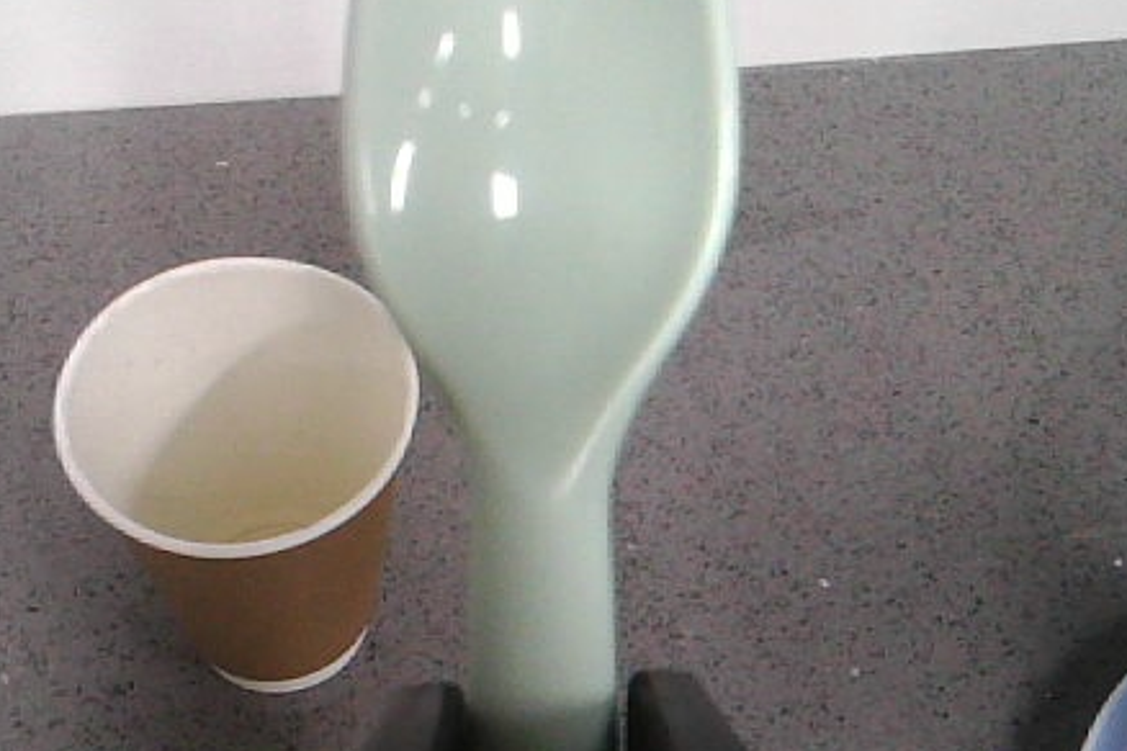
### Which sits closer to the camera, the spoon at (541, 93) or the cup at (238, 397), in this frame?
The spoon is nearer.

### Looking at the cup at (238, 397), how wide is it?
The cup at (238, 397): about 8.1 centimeters.

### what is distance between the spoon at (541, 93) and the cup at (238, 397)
Looks like 26.3 centimeters.

